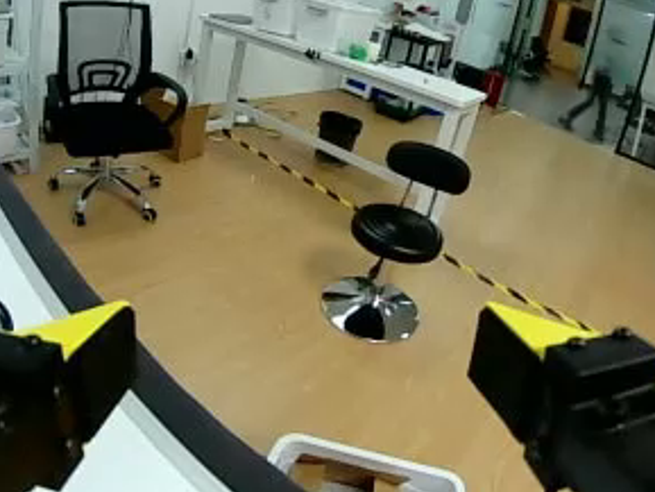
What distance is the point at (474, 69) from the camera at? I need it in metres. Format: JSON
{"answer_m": 5.490}
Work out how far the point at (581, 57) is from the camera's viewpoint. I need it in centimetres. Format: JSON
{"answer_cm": 497.2}
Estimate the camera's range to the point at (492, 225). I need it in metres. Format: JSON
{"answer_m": 2.706}
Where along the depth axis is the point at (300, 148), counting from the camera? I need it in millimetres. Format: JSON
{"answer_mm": 3077}
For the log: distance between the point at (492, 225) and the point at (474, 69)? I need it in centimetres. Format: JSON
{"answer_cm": 357.4}
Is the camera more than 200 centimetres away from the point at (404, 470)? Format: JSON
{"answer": false}
